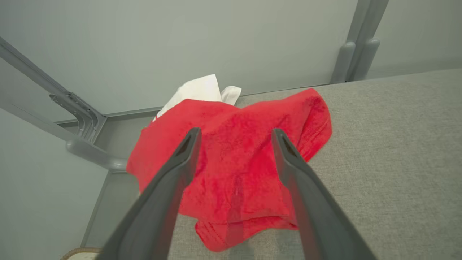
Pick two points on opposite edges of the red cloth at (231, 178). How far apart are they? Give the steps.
True size ≈ 13.4 cm
Edges: (225, 103), (237, 243)
Apparent size = √((237 - 225)² + (243 - 103)²) = 141 px
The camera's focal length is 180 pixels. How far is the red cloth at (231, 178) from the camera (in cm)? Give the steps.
Distance = focal length · true size / apparent size = 180 · 13.4 / 141 = 17.1 cm
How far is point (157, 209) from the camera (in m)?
0.064
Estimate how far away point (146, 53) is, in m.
0.531
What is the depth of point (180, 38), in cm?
48.6
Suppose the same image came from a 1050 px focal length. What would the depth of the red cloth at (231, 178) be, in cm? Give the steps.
Distance = focal length · true size / apparent size = 1050 · 13.4 / 141 = 99.8 cm
